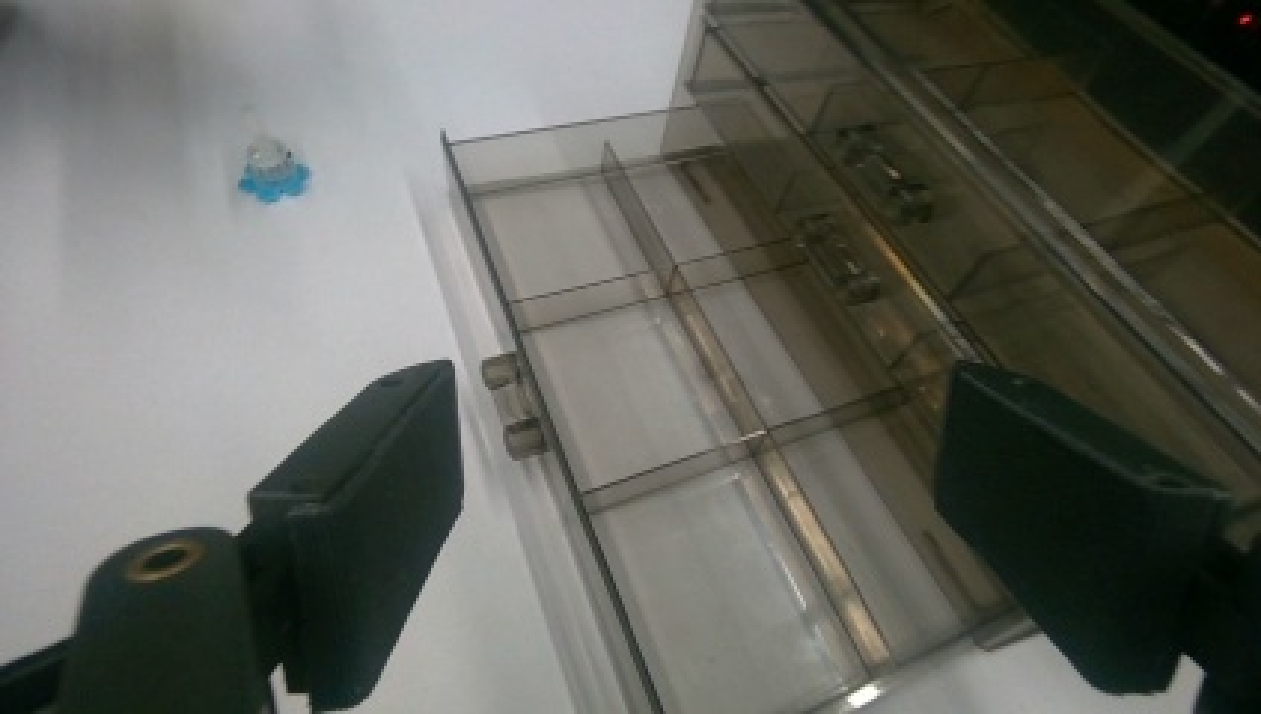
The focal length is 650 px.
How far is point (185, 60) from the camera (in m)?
0.289
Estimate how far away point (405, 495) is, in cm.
7.7
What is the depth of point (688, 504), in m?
0.207
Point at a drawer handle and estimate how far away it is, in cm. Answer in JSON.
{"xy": [501, 367], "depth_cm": 20.3}
